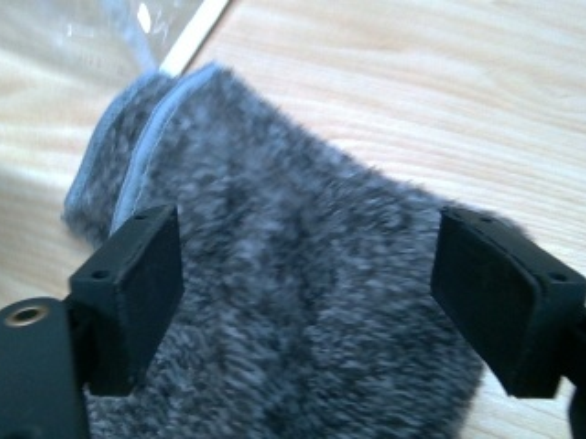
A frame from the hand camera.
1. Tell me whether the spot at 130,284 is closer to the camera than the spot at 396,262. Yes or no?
yes
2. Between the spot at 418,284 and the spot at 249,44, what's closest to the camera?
spot at 418,284
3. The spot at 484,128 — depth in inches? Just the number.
7.4
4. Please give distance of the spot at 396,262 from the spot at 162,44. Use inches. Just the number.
6.6
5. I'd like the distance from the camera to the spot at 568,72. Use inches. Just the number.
8.2
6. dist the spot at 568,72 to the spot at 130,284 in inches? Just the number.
9.3
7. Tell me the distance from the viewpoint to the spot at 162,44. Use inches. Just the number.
8.2
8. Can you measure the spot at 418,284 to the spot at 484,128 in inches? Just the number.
4.0
